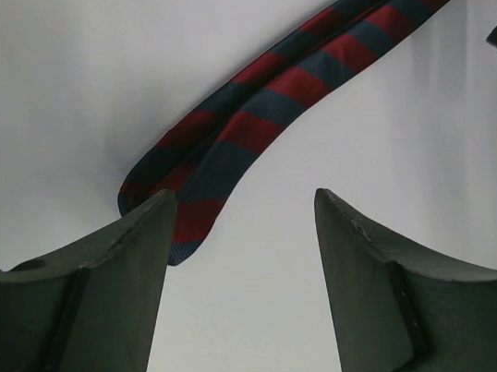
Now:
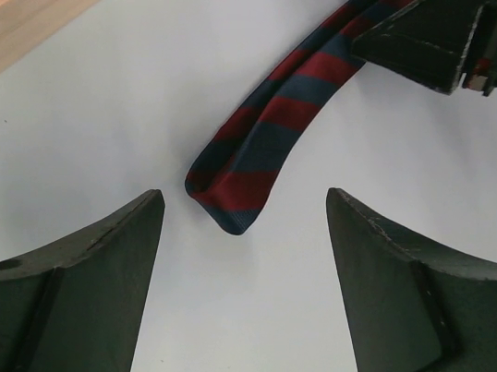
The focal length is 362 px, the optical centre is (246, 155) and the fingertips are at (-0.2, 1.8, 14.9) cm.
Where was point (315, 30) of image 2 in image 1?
[292, 32]
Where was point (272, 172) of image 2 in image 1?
[220, 199]
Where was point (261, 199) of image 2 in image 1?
[204, 231]
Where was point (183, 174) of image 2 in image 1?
[117, 184]
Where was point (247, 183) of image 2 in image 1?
[191, 212]
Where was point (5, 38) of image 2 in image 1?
out of view
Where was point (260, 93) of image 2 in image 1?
[219, 99]
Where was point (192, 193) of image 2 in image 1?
[124, 209]
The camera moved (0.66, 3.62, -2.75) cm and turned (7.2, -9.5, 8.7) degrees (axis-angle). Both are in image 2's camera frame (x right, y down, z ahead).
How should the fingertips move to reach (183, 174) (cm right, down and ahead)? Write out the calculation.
Same point in image 1: (117, 184)
Lens distortion: small
Without the rotation = (117, 184) rotated by (-7.2, 9.5, -8.7) degrees = (188, 243)
Parallax in y = 243 - 174 = 69 px
Pixels from centre = 243 - 155 = 88 px
Depth = (focal length * move down - pixels from centre * move ahead) / parallax = (362 * 3.62 - 88 * (-2.75)) / 69 = (1310.44 - (-242)) / 69 = 1552.44 / 69 = 22.5 cm
Right of the camera = (x - centre x) * depth / focal length = (183 - 246) * 22.5 / 362 = -3.9 cm
Down from the camera = (y - centre y) * depth / focal length = (174 - 155) * 22.5 / 362 = 1.2 cm
Offset = (right, down, depth) - fingertips = (-3.9, 1.2, 22.5) - (-0.2, 1.8, 14.9) = (-3.7, -0.6, 7.6) cm
Between the fingers? no
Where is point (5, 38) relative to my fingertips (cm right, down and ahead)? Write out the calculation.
Same point in image 1: out of view, so can't triangulate
Depth by eye ≈ 18.3 cm
Right of the camera ≈ -12.4 cm
Down from the camera ≈ -6.0 cm
Offset = (right, down, depth) - fingertips = (-12.4, -6.0, 18.3) - (-0.2, 1.8, 14.9) = (-12.2, -7.8, 3.4) cm
Between the fingers? no
